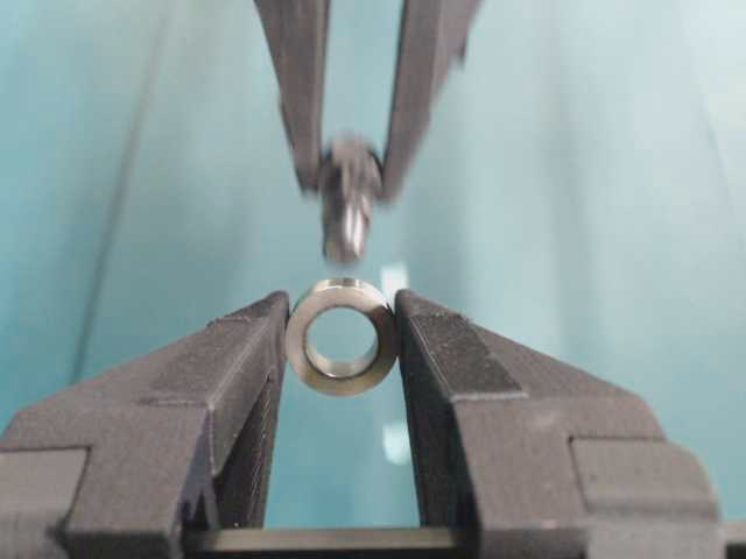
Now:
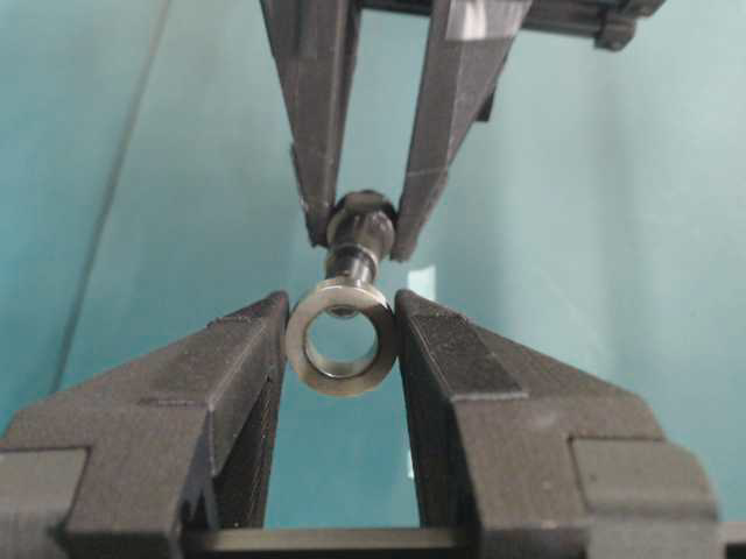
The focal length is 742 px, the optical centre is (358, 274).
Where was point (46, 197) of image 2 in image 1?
[59, 213]
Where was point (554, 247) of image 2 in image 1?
[510, 239]
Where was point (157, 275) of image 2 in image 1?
[161, 278]
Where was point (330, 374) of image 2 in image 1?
moved
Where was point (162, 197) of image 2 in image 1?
[162, 209]
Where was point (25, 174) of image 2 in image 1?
[39, 193]
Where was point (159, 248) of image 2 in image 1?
[161, 254]
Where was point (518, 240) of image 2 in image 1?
[478, 235]
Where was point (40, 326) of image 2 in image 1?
[60, 326]
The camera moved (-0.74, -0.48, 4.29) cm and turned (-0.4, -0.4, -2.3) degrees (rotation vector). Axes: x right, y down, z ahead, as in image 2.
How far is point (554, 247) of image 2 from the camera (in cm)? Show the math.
Match in image 1: (510, 239)
Lens distortion: small
With the camera's turn undone = (510, 239) rotated by (0.4, 0.4, 2.3) degrees = (517, 240)
Parallax in x = 517 − 554 = -37 px
Pixels from centre = 517 − 358 = 159 px
Depth = (focal length × move right − pixels from centre × move ahead) ÷ parallax = (742 × (-0.74) − 159 × 4.29) ÷ (-37) = (-549.08 − 682.11) ÷ (-37) = -1231.19 ÷ (-37) = 33.3 cm
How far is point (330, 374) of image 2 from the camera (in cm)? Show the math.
Match in image 1: it moved, so can't triangulate
Depth by eye ≈ 16.2 cm
